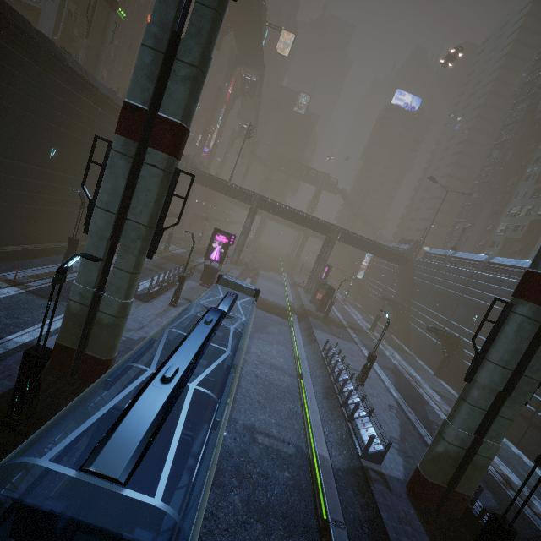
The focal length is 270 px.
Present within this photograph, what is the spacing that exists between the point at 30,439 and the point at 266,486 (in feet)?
26.4

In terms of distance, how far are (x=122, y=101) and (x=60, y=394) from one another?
26.9 metres

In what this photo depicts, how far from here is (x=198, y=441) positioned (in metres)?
8.20

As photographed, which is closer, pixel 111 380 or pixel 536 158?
pixel 111 380

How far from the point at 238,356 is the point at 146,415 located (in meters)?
6.44

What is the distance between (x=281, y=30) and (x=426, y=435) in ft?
200

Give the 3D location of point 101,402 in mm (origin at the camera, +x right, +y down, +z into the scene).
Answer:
(-5699, 4470, 9141)

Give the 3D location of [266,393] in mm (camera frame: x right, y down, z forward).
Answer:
(-228, 7382, 16234)

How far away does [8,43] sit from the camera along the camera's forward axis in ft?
50.2

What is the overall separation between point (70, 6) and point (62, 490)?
40.7m

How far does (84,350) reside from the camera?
10.3 m

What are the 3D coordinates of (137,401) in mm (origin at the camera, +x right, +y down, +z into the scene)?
(-1954, 1930, 3971)

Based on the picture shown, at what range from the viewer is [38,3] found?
25812mm

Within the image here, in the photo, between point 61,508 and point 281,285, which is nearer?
point 61,508

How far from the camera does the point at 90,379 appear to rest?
10.4 meters

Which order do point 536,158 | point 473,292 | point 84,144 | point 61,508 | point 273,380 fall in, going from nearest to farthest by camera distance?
point 61,508 < point 273,380 < point 84,144 < point 473,292 < point 536,158

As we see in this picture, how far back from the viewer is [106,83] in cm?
3478

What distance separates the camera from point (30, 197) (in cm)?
1942

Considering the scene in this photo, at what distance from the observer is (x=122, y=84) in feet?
124

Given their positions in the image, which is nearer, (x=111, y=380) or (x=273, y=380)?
(x=111, y=380)

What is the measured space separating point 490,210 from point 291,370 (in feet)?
175

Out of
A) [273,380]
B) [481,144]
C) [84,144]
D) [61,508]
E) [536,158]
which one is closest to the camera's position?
[61,508]

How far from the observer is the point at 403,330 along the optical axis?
126 ft
